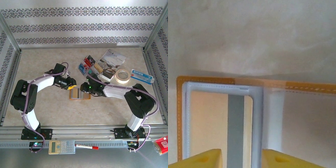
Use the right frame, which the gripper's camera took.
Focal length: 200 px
Is the gripper pointing at the tan card at pixel [205, 132] tightly enough, meaning within 2cm? Write 1 for yes and 0 for no. 0
Estimate how much forward motion is left before the fingertips draw even with the tan card at pixel [205, 132]. ~5.6cm
